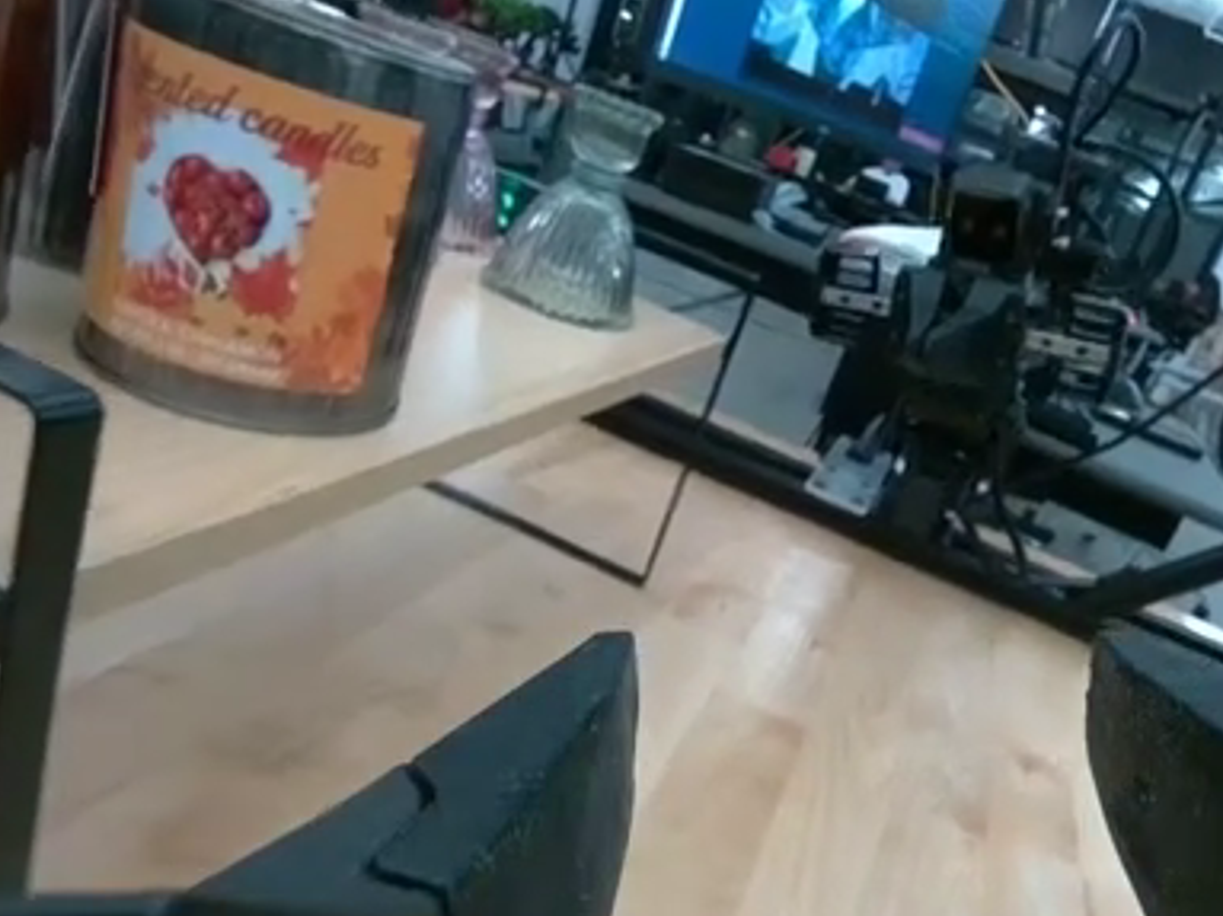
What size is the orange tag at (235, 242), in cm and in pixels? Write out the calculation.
True size ≈ 6.6 cm
Endpoints: (205, 375), (274, 80)
Size in the image = √((274 − 205)² + (375 − 80)²) = 303 px
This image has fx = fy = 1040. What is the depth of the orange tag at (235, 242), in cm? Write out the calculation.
Distance = focal length × true size ÷ size in the image = 1040 × 6.6 ÷ 303 = 22.7 cm
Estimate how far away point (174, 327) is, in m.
0.226
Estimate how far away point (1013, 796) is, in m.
0.509
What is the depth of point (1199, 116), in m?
4.111
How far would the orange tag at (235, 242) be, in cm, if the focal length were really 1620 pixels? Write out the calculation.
Distance = focal length × true size ÷ size in the image = 1620 × 6.6 ÷ 303 = 35.3 cm
